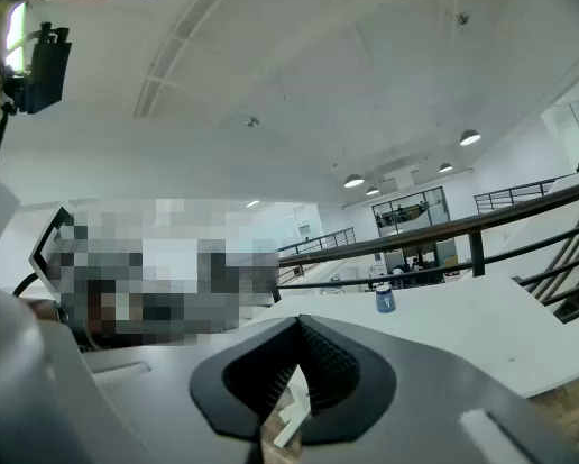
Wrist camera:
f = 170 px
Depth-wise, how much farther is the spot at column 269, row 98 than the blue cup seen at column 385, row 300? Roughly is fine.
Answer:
2.0 m
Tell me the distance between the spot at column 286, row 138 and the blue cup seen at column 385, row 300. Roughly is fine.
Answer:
3.9 m
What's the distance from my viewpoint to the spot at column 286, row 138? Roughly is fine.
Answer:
3.6 m
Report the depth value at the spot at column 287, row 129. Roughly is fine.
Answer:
3.4 m
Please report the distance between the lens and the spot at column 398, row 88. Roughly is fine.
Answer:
2.6 m
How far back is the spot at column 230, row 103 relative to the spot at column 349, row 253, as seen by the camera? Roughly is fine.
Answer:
1.4 m
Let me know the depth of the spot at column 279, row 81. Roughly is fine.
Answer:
2.3 m
